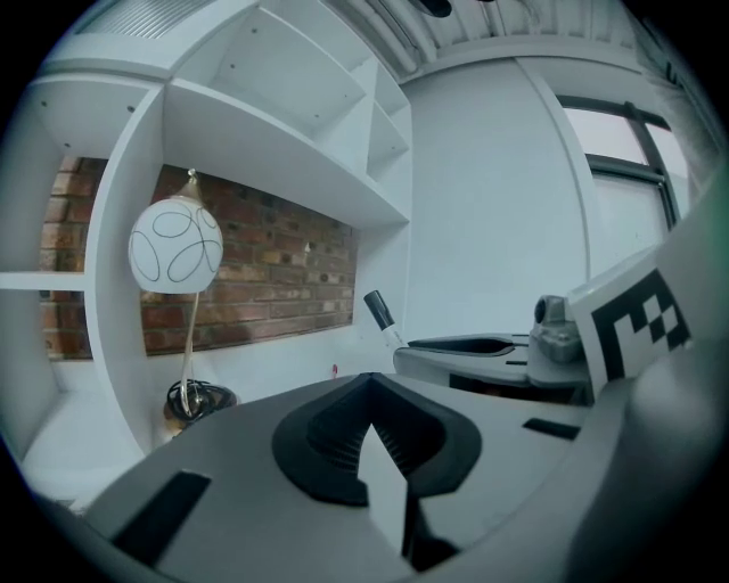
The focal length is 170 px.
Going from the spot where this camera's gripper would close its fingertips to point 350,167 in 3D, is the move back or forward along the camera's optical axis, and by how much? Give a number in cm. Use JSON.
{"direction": "forward", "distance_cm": 22.4}

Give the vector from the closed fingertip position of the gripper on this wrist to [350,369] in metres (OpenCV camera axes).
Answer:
(-0.059, 0.197, 0.391)

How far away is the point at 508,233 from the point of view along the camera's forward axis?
426 millimetres

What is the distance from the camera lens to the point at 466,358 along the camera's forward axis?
0.322 ft

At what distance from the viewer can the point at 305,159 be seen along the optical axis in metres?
0.287

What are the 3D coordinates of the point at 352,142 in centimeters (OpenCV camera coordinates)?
(-3.8, -38.8, 37.9)

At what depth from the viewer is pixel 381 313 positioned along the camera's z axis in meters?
0.162

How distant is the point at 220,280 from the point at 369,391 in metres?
0.505

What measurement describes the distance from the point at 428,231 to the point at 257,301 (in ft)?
1.999

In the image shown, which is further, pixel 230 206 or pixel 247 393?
pixel 230 206

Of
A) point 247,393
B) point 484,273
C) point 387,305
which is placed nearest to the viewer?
point 247,393

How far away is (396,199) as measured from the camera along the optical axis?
1.985 ft

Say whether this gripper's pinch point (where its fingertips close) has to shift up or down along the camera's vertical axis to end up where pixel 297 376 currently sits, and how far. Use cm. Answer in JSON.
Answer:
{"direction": "down", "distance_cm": 18.9}

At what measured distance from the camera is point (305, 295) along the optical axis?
0.627 meters

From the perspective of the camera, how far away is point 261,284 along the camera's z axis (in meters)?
0.489

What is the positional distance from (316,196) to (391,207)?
0.743 ft

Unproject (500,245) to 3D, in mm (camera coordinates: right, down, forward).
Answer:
(407, -131, 441)

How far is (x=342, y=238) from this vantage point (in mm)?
750

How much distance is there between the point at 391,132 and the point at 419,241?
0.423 metres

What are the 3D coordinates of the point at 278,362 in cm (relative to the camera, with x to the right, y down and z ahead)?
(-26.5, 22.4, 46.3)

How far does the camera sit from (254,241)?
458 mm

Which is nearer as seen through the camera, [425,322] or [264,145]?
[264,145]

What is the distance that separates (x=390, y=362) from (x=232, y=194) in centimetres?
72.7

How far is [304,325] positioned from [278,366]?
0.642 ft

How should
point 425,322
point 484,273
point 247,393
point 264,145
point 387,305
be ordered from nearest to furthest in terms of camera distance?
point 264,145 < point 247,393 < point 484,273 < point 425,322 < point 387,305

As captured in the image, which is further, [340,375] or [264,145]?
[340,375]

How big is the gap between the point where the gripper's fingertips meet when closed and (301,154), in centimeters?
37.2
